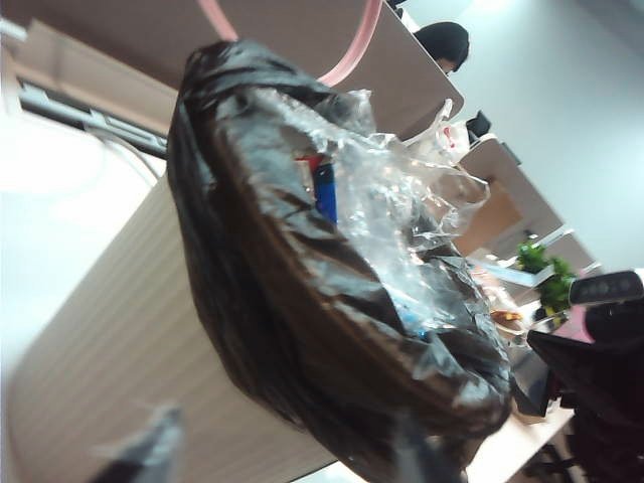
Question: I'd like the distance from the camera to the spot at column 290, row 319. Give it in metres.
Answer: About 0.168m

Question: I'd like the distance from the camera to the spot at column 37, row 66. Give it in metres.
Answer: About 0.549m

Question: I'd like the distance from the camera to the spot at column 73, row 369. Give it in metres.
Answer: About 0.254m

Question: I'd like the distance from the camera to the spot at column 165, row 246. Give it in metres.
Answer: About 0.209m

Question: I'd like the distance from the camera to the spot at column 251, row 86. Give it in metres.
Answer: About 0.216m

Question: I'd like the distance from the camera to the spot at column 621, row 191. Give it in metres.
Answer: About 4.394m

